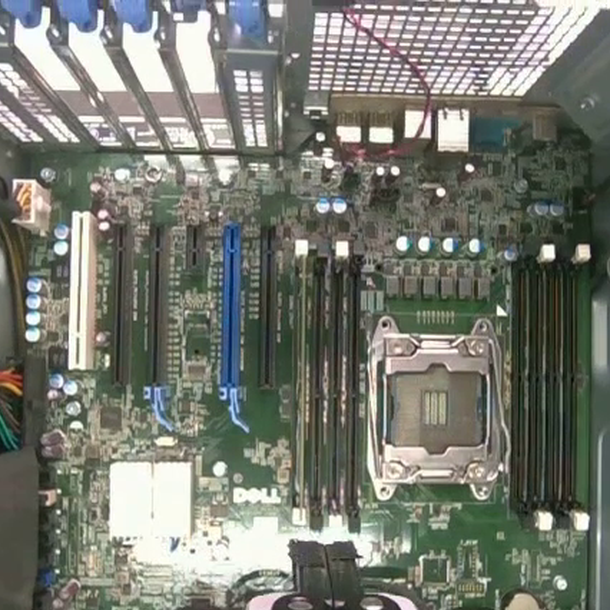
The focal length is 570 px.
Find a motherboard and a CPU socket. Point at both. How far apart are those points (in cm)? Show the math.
Motherboard: at (315, 347), depth ≈ 32.6 cm
CPU socket: at (436, 418), depth ≈ 32.5 cm
Gap in the image plane ≈ 8.1 cm
Depth gap = 32.6 - 32.5 = 0.1 cm
Straight-line distance = √(gap in the image plane² + depth gap²) = √(8.1² + 0.1²) = 8.1 cm
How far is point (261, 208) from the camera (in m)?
0.328
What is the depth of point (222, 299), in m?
0.323
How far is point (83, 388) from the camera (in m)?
0.322
